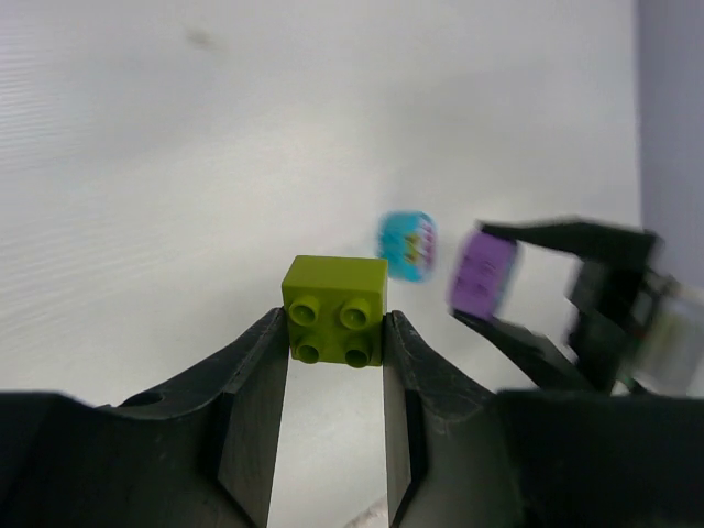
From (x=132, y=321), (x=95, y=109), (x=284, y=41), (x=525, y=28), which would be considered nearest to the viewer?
(x=95, y=109)

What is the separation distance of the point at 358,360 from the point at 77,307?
217 millimetres

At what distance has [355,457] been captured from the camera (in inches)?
16.11

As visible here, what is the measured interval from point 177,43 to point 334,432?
334 mm

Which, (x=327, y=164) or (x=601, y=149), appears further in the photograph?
(x=601, y=149)

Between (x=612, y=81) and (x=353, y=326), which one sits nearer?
(x=353, y=326)

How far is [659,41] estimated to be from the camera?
0.62 m

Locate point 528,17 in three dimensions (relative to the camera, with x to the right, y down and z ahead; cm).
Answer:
(19.8, -27.8, 46.5)

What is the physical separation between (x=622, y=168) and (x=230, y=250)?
577 millimetres

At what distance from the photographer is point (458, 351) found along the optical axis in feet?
1.54

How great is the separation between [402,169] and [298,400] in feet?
0.74

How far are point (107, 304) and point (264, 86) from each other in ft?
0.62

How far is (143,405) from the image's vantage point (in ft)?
0.22

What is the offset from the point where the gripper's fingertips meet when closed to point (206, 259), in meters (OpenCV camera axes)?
(-0.096, -0.026, 0.160)

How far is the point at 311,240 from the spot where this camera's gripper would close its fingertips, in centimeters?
21.1

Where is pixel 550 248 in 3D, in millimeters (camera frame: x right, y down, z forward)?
(130, -15, 275)

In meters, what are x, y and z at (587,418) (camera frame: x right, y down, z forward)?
(0.019, 0.011, 0.033)

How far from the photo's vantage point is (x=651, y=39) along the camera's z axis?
0.62 m

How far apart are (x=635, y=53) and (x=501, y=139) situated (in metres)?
0.31

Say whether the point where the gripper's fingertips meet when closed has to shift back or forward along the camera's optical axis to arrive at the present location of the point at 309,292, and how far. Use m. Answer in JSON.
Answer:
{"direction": "back", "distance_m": 0.018}

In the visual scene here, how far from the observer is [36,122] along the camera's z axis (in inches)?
9.71

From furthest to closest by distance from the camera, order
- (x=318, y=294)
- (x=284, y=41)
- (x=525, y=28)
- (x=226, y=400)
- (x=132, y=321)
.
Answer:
(x=525, y=28) → (x=284, y=41) → (x=132, y=321) → (x=318, y=294) → (x=226, y=400)

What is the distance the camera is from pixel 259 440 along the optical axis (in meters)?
0.10

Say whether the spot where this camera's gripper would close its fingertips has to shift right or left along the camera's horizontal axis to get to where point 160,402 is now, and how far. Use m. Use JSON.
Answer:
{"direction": "left", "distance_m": 0.026}

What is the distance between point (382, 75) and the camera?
0.37 metres

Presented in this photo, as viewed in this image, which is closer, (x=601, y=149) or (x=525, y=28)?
(x=525, y=28)

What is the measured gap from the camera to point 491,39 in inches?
17.23
